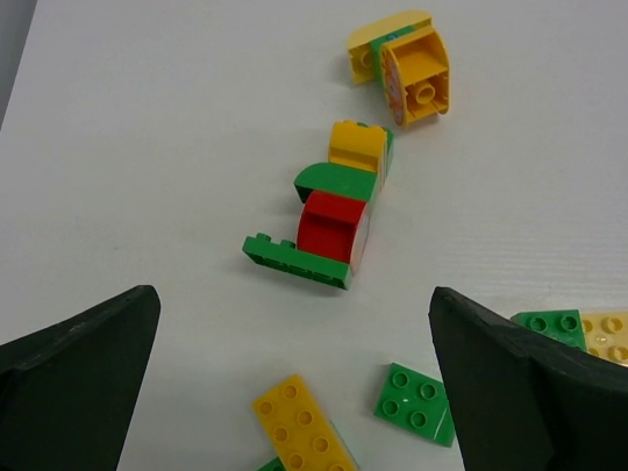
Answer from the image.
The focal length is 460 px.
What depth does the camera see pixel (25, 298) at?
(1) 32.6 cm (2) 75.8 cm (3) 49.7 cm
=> (1) 32.6 cm
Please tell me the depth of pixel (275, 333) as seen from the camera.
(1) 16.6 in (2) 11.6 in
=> (2) 11.6 in
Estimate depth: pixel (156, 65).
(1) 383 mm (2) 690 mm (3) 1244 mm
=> (1) 383 mm
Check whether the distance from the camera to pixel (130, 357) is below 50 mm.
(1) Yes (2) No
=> (2) No
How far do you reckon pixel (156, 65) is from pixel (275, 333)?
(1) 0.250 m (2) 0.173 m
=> (1) 0.250 m
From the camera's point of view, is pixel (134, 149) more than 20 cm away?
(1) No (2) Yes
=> (2) Yes
